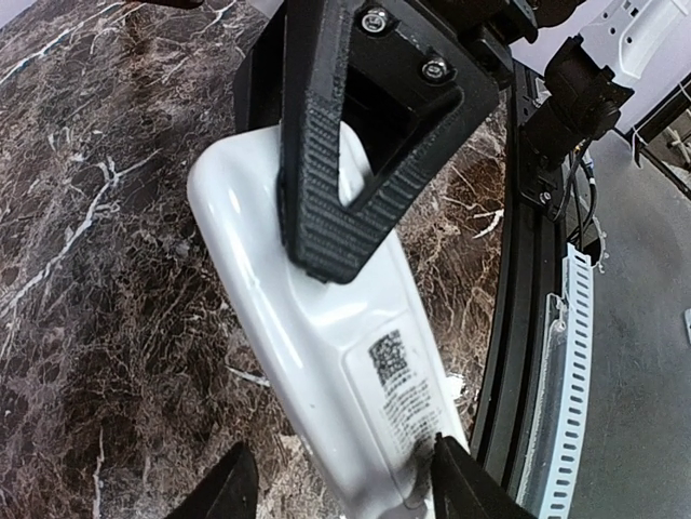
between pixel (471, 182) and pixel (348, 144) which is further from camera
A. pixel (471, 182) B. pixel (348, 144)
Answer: A
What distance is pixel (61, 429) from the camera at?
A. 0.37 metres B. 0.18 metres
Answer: B
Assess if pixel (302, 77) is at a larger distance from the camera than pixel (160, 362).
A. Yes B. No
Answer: B
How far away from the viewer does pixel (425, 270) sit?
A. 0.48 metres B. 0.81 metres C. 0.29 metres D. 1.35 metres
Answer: C
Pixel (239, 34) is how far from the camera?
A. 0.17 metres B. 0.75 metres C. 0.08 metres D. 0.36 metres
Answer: D
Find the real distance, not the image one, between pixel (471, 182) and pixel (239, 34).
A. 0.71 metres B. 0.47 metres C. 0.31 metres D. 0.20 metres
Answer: C
